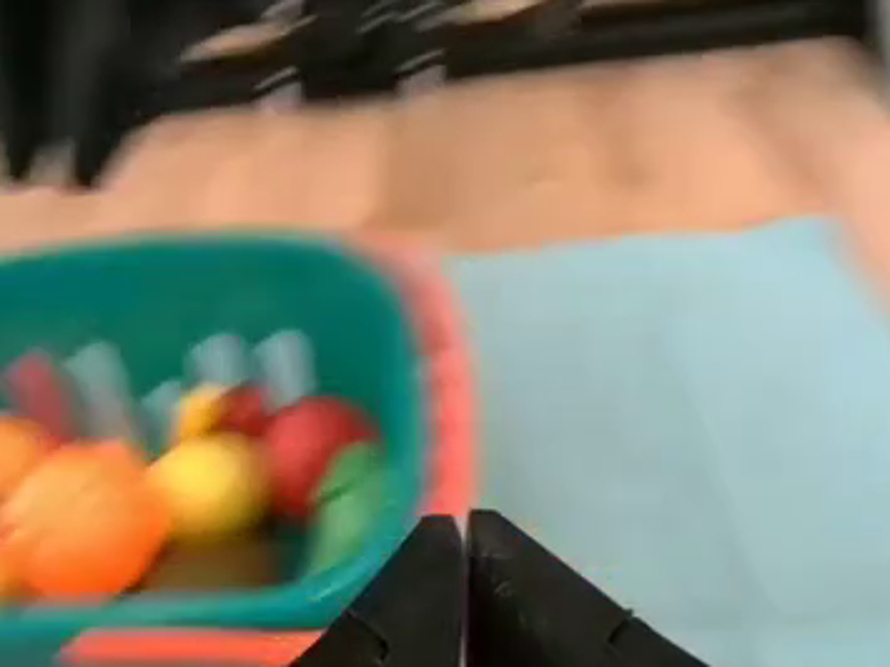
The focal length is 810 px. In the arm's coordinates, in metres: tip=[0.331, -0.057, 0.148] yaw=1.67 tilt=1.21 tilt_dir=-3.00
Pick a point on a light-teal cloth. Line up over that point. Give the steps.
Light-teal cloth: at (740, 455)
Where the gripper would land: below the image
Gap right in the image ≈ 0.112 m
Gap up in the image ≈ 0.163 m
Image right, in the arm's axes = (cos(yaw), sin(yaw)) = (cos(1.67), sin(1.67)) = (-0.099, 0.995)
Image up, in the arm's axes = (-sin(yaw), cos(yaw)) = (-0.995, -0.099)
Move = gap right × image right + gap up × image up = 0.112 × (-0.099, 0.995) + 0.163 × (-0.995, -0.099) = (-0.173, 0.095) m
Goal = tip + move = (0.331, -0.057) + (-0.173, 0.095) = (0.158, 0.038) m
Distance to move = √((-0.173)² + 0.095²) = 0.197 m
Lined up to begin with (within 0.02 m)? 0.197 ≥ 0.02, so no
